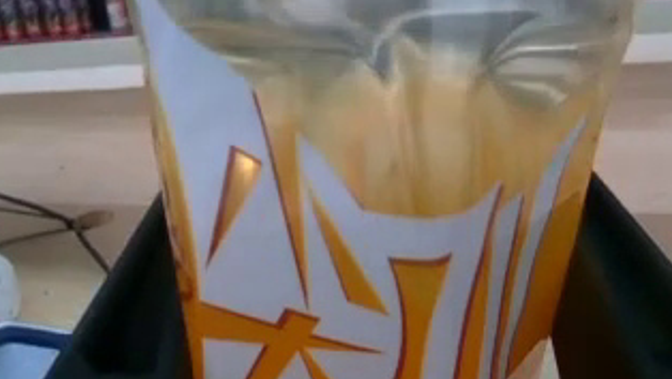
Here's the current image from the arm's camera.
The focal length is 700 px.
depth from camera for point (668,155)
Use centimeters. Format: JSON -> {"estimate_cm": 56.5}
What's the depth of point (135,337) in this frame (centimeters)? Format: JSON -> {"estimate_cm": 8.8}
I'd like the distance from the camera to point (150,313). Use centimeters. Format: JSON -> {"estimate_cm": 9.0}
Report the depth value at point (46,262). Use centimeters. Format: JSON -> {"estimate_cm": 65.1}
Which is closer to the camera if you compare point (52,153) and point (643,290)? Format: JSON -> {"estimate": "point (643,290)"}
